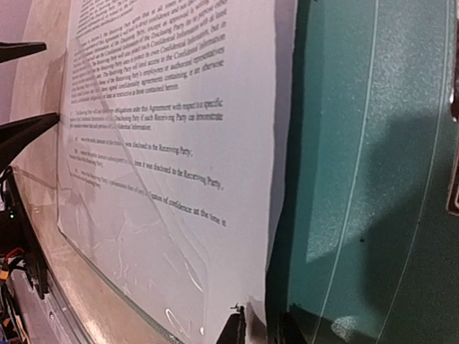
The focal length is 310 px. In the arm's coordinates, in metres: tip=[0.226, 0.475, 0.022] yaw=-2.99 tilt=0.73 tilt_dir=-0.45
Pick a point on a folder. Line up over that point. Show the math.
Folder: at (372, 178)
Spot straight below the gripper: (264, 322)
Gap right in the picture ≈ 0.032 m
Gap up in the picture ≈ 0.050 m
Picture right, in the arm's axes = (cos(yaw), sin(yaw)) = (cos(-2.99), sin(-2.99)) = (-0.989, -0.151)
Picture up, in the arm's axes = (-sin(yaw), cos(yaw)) = (0.151, -0.989)
Move = gap right × picture right + gap up × picture up = 0.032 × (-0.989, -0.151) + 0.050 × (0.151, -0.989) = (-0.024, -0.054) m
Target = tip + move = (0.226, 0.475) + (-0.024, -0.054) = (0.202, 0.421) m
Distance to move = √((-0.024)² + (-0.054)²) = 0.059 m
Already lined up (within 0.02 m)? 0.059 ≥ 0.02, so no
